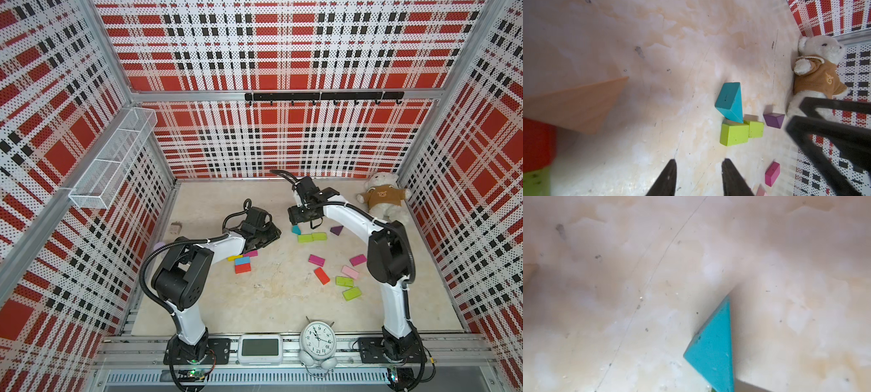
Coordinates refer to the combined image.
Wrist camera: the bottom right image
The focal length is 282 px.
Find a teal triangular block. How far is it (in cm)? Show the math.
Location: (717, 355)
Edge pixels: (684, 353), (733, 350)
Size in pixels = √((733 - 684)² + (353 - 350)²) = 49 px
Real size ≈ 2.8 cm
Distance from the camera = focal length × real size / size in pixels = 282 × 2.8 / 49 = 16.1 cm
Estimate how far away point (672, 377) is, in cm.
19.3
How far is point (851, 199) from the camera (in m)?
0.183
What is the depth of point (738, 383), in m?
0.189
